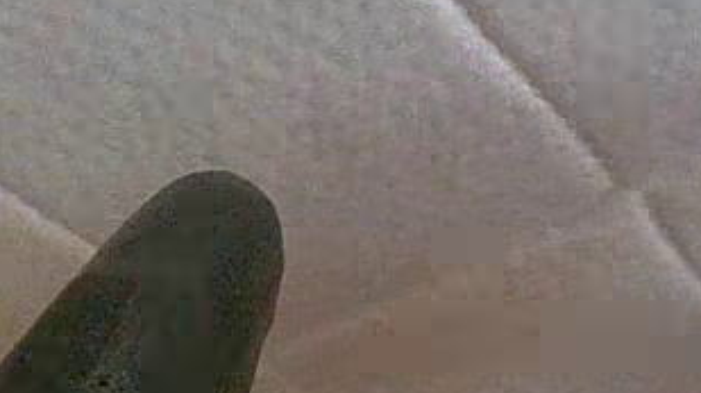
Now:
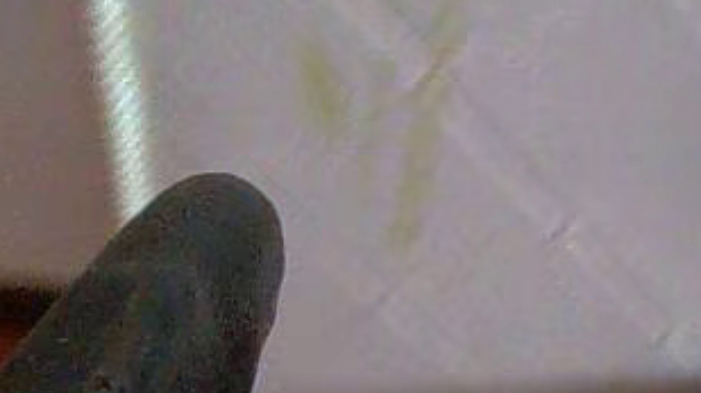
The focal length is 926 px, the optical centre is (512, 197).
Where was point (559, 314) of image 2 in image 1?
out of view
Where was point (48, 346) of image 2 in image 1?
on the gripper
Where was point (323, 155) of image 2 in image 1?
out of view
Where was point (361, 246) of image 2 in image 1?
out of view
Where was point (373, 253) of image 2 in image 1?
out of view
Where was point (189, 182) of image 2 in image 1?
on the gripper
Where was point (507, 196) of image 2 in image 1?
out of view
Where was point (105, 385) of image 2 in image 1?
on the gripper
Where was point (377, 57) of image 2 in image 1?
out of view
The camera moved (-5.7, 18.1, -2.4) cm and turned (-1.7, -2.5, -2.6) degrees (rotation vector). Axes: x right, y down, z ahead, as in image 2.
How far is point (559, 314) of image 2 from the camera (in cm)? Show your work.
Match in image 1: out of view, so can't triangulate
Depth ≈ 50.7 cm
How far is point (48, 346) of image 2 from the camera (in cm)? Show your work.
Match in image 1: it moves with the camera, so can't triangulate
Depth ≈ 6.8 cm
